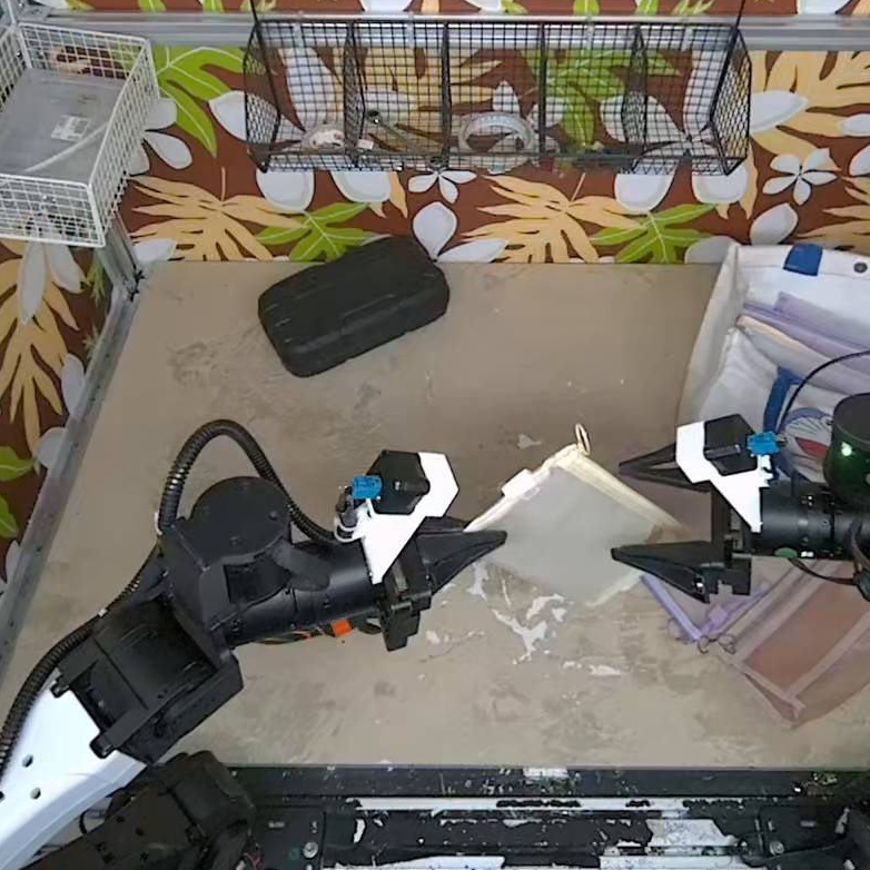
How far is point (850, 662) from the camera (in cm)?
84.9
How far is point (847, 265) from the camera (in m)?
0.94
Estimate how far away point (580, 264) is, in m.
1.26
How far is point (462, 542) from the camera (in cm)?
56.9
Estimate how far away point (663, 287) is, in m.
1.22
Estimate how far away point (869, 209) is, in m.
1.18
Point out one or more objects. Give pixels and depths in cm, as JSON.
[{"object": "black hard zipper case", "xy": [396, 284], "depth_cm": 114.3}]
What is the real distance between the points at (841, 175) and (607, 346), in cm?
40.7
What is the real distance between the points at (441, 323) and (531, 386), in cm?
17.2
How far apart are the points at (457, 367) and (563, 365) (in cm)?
14.6
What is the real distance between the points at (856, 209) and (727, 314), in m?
0.36
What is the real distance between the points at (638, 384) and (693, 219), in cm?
27.6
